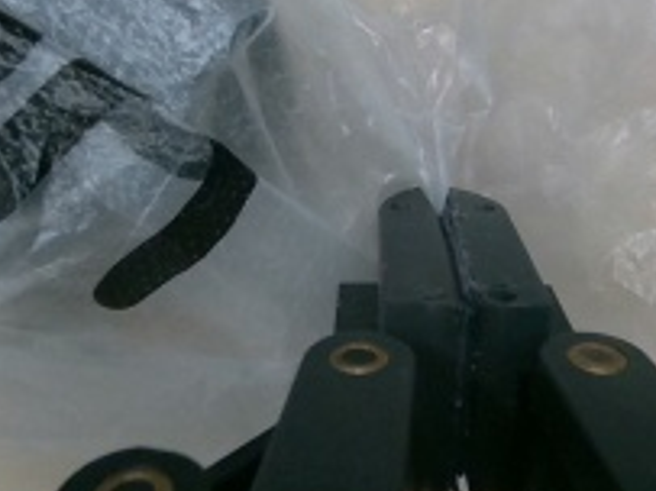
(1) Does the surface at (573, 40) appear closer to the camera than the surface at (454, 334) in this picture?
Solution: No
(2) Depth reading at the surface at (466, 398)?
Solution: 8.2 cm, roughly.
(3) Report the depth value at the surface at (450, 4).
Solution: The camera is 13.6 cm from the surface at (450, 4).
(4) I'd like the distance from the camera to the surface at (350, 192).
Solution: Maybe 14.1 cm.
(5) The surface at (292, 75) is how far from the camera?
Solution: Maybe 13.6 cm.
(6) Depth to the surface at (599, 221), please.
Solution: The depth is 14.8 cm.
